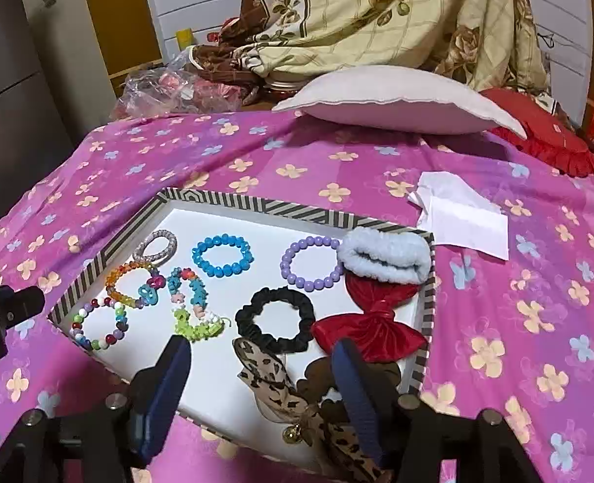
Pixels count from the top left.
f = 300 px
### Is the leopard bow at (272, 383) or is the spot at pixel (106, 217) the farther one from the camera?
The spot at pixel (106, 217) lies farther out.

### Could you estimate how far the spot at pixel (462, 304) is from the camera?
Looks like 25.3 cm.

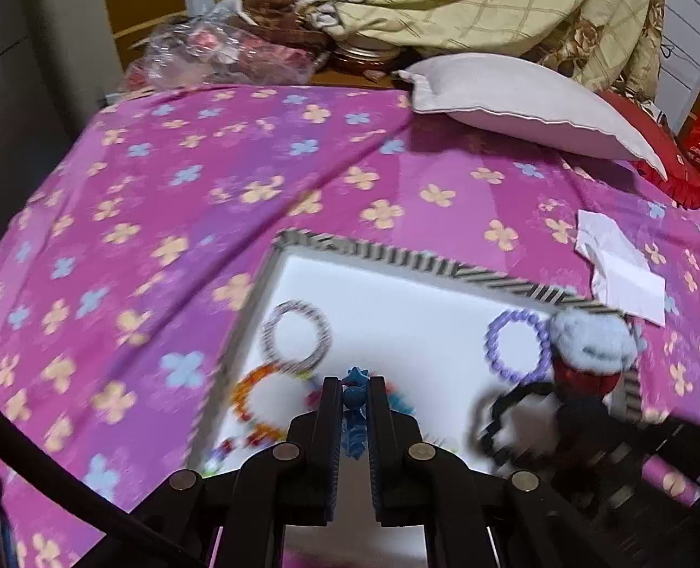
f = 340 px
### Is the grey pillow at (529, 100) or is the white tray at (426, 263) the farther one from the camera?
The grey pillow lies farther out.

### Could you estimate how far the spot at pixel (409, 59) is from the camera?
Looks like 62.4 cm.

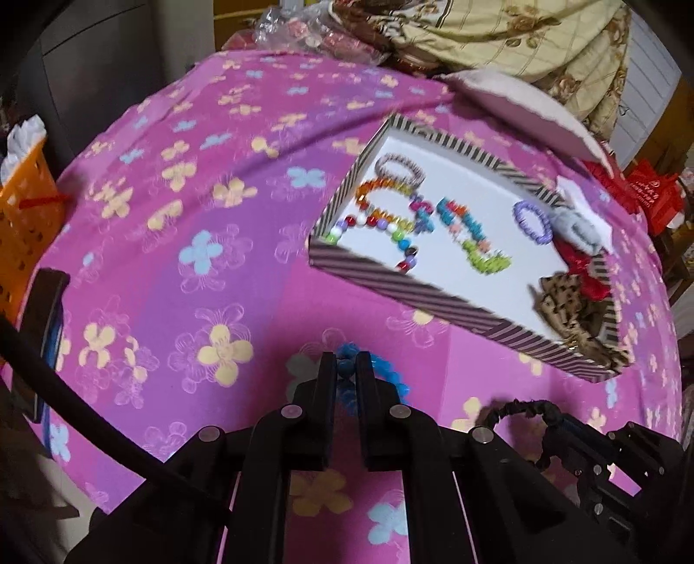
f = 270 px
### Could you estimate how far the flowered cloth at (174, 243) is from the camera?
Looks like 19.5 cm.

